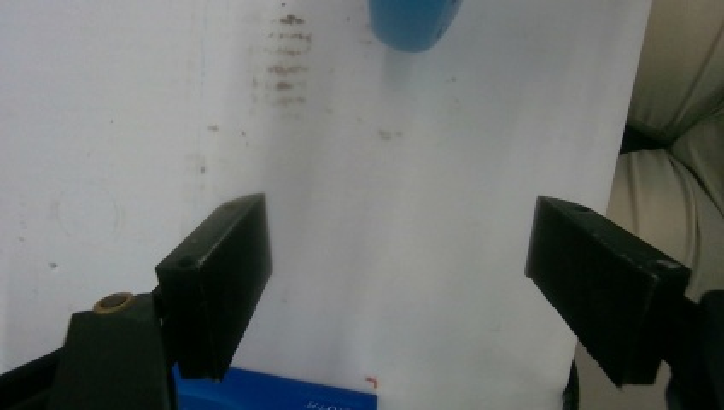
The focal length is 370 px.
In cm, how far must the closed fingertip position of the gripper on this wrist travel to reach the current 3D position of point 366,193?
15.8

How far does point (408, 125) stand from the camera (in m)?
0.263

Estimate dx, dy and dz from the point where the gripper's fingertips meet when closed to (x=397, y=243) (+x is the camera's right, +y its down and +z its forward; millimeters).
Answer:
(16, 21, 160)

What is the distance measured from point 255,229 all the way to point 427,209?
19.2cm

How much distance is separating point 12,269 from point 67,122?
0.129 m

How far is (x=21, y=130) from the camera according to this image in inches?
11.06

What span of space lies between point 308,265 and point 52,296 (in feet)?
0.694

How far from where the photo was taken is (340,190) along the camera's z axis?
27.1cm

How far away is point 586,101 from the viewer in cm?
25.5

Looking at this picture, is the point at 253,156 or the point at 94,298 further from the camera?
the point at 94,298

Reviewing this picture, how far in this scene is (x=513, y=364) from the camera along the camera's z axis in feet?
0.918

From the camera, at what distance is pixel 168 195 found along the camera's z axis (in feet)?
0.919

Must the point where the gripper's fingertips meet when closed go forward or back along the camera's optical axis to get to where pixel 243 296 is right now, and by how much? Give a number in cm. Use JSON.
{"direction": "back", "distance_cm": 2.9}

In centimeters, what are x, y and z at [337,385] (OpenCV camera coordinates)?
(-2.0, 14.1, 29.0)

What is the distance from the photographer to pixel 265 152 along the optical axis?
0.890 ft

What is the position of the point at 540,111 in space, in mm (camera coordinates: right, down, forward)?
(124, -65, 257)

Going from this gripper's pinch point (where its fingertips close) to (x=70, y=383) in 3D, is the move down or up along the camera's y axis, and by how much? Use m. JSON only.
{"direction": "down", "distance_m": 0.016}

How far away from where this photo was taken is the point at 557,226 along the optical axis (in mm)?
91

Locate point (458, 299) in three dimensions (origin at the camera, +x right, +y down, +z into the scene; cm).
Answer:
(7.2, 7.0, 27.6)

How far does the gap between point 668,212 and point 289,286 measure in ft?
1.272

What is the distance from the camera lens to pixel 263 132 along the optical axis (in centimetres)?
27.0

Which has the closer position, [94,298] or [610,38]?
[610,38]

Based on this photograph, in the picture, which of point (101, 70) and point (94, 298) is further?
point (94, 298)

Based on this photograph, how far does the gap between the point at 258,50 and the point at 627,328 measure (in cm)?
26.6

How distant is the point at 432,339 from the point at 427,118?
6.45 inches
